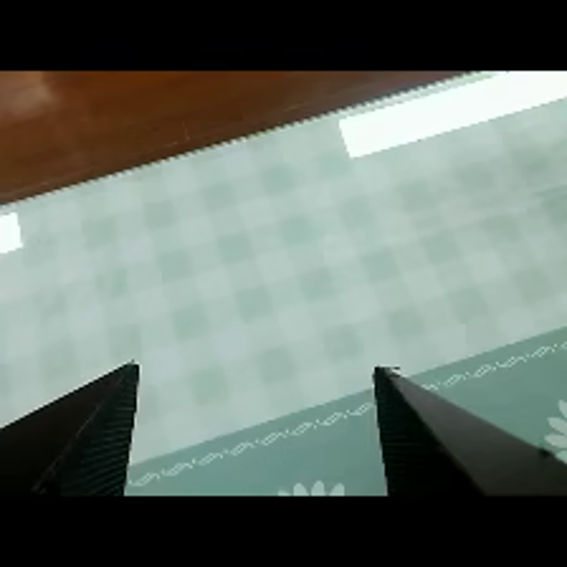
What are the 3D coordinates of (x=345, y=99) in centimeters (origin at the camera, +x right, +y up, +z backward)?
(10.9, 25.9, -81.4)

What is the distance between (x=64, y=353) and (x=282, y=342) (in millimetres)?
247

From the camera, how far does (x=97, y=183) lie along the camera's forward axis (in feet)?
2.57

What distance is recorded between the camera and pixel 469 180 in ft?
2.49

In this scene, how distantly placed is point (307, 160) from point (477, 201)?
0.22m

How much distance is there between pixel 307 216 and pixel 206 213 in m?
0.12

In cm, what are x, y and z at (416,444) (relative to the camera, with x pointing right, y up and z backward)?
(2.5, -2.5, -9.9)

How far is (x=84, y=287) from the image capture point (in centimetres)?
72.2

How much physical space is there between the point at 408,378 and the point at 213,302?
23.5 centimetres

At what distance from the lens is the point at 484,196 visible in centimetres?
74.9

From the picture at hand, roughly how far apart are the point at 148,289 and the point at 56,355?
0.13 meters

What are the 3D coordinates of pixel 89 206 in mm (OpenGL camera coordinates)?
(-220, 110, -769)

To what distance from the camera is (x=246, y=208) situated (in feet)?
2.48

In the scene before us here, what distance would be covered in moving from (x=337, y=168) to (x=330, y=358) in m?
0.25

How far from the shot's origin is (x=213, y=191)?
76.8 centimetres

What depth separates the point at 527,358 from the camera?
2.190 ft

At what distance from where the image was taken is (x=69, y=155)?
779mm

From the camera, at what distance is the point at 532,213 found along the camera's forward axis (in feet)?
2.42

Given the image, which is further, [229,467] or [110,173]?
[110,173]
